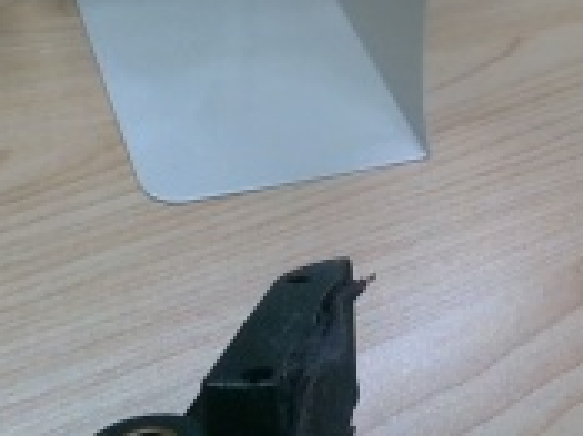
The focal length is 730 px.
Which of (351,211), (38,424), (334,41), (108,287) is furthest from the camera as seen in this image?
(334,41)

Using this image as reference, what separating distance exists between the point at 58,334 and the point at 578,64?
0.680 feet

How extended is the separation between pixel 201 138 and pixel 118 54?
4.2 centimetres

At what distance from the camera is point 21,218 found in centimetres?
20.0

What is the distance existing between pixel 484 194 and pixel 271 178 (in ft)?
0.214

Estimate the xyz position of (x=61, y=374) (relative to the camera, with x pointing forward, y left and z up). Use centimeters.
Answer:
(17.3, 5.0, -3.5)

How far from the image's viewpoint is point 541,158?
0.772ft

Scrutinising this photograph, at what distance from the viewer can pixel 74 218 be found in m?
0.201

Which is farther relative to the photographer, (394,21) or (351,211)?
(394,21)

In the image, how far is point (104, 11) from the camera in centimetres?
25.5

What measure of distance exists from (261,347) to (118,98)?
0.166 m

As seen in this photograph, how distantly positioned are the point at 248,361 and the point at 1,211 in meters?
0.142

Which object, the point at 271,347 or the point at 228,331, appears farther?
the point at 228,331

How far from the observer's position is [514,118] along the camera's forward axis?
24.6 centimetres

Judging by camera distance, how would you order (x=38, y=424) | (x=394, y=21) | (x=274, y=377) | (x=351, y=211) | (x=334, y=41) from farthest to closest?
(x=334, y=41) → (x=394, y=21) → (x=351, y=211) → (x=38, y=424) → (x=274, y=377)

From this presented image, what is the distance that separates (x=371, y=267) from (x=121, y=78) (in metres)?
0.097

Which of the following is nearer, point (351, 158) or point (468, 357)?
point (468, 357)

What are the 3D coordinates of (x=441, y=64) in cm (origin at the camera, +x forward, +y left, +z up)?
(26.1, -5.4, 5.5)

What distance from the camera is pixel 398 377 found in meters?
0.178

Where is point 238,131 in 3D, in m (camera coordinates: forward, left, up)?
(0.226, 0.014, 0.025)

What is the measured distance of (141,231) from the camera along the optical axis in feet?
0.658

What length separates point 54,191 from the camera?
20.7 centimetres

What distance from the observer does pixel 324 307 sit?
0.293 ft
